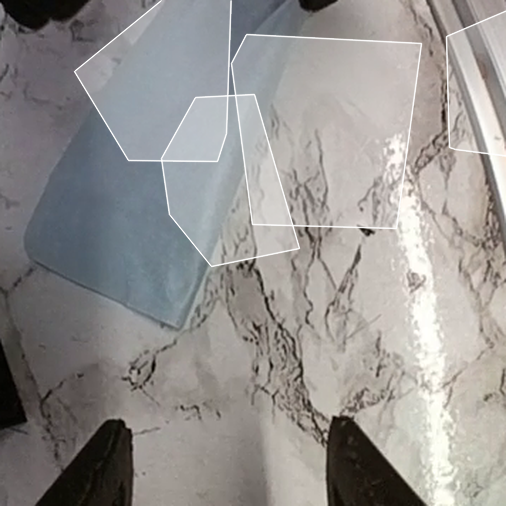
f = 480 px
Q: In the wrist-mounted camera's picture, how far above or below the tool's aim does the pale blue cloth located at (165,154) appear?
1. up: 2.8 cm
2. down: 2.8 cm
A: 1
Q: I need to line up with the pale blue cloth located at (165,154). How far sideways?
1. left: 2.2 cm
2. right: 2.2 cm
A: 1
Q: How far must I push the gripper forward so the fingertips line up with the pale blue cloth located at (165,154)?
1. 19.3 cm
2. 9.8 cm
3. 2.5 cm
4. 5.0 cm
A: 2
